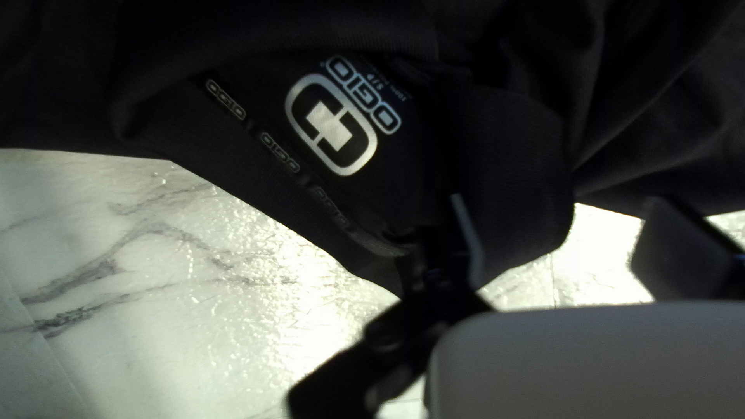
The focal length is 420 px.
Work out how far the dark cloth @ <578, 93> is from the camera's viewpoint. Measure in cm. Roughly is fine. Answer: 16 cm.
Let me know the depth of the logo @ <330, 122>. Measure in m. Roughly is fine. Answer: 0.15 m.
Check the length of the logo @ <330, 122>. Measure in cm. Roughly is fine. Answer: 4 cm.
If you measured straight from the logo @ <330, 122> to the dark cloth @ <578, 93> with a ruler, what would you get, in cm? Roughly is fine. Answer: 9 cm.
